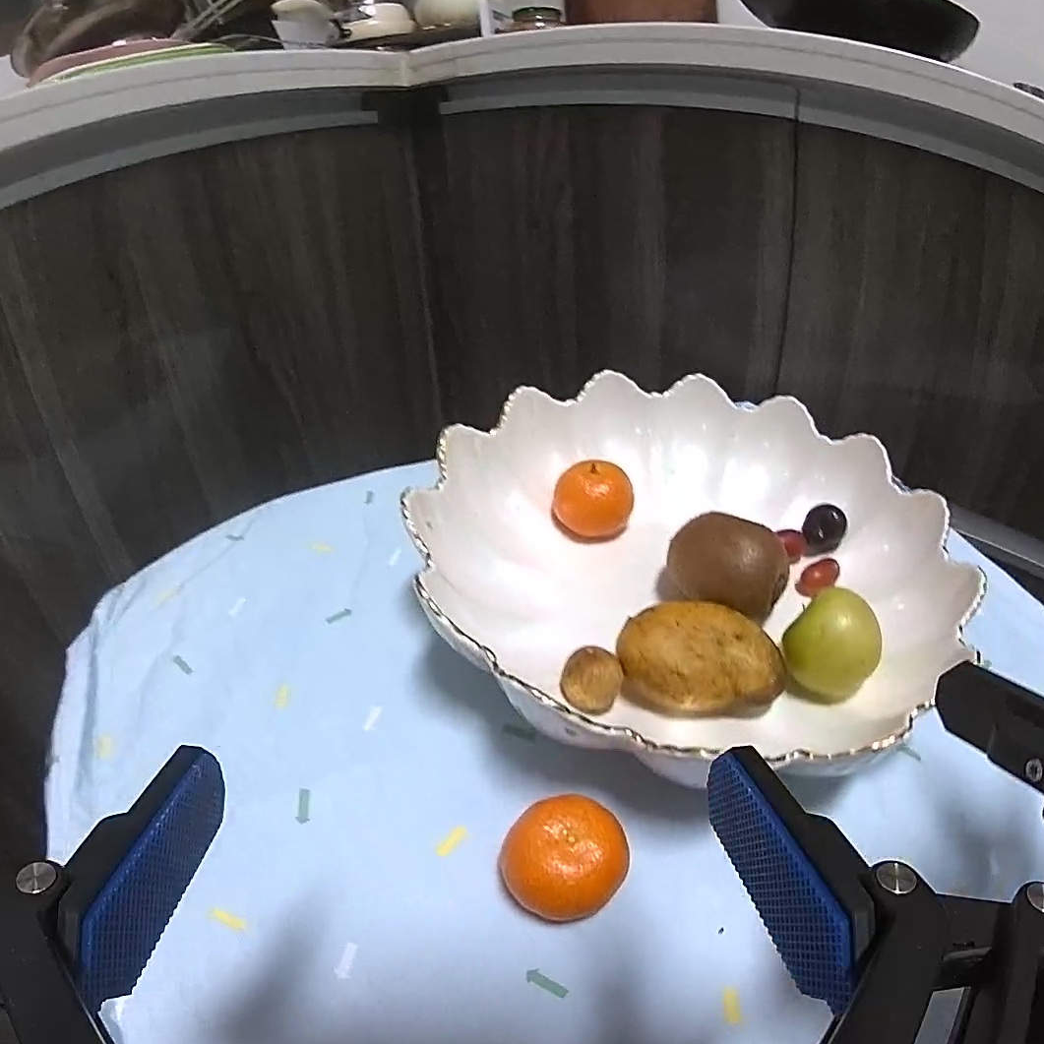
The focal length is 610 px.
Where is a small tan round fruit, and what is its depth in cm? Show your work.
Location: (589, 682)
Opposite edges: (562, 670), (620, 689)
Apparent span = √((620 − 562)² + (689 − 670)²) = 61 px
Actual span ≈ 2.5 cm
Depth = focal length × actual span / apparent span = 610 × 2.5 / 61 = 25.0 cm
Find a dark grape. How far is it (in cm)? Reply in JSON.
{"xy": [825, 526], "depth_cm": 29.5}
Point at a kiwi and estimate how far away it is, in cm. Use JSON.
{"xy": [731, 562], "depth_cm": 25.2}
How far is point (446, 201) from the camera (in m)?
0.54
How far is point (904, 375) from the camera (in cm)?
39.0
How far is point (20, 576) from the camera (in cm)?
34.5
